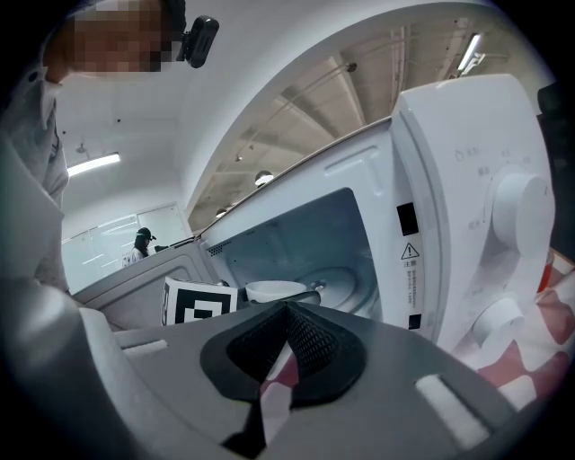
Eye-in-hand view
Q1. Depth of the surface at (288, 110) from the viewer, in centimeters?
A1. 305.6 centimeters

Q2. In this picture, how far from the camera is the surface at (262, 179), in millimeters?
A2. 3601 millimeters

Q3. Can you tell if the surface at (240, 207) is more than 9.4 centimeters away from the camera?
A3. yep

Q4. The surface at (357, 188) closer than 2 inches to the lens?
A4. nope

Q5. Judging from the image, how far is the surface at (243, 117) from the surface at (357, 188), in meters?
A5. 1.877 meters

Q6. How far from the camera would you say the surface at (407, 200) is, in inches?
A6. 3.2 inches

